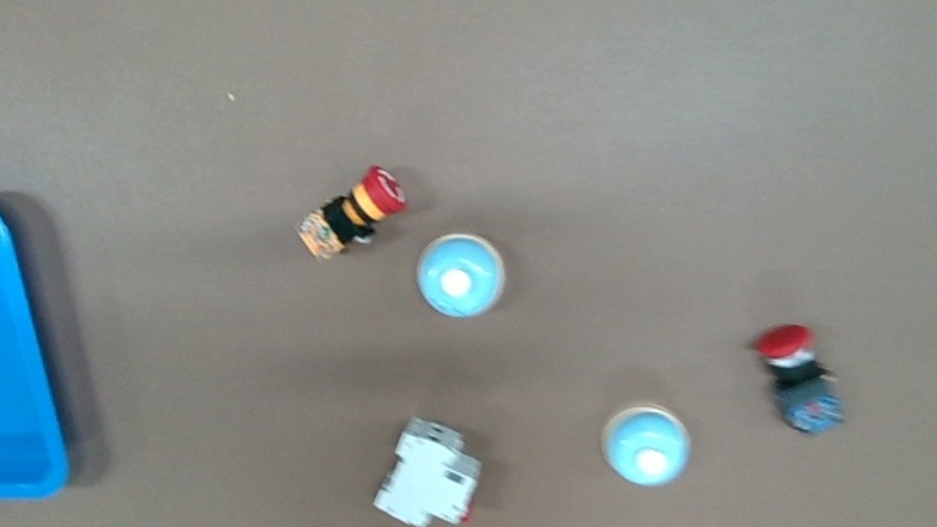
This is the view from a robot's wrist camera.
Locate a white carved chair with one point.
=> I can't answer that: there isn't a white carved chair in the photo.
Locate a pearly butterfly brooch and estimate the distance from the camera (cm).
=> I don't see any pearly butterfly brooch in this image.
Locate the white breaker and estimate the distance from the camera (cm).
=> (430,474), 52.7 cm
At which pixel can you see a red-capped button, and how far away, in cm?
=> (349,213), 48.2 cm
